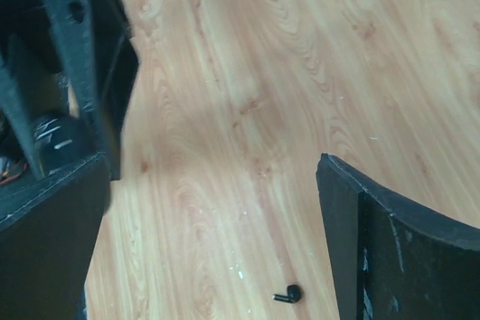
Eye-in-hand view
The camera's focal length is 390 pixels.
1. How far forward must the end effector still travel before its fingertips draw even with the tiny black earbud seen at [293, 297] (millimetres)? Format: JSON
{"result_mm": 34}
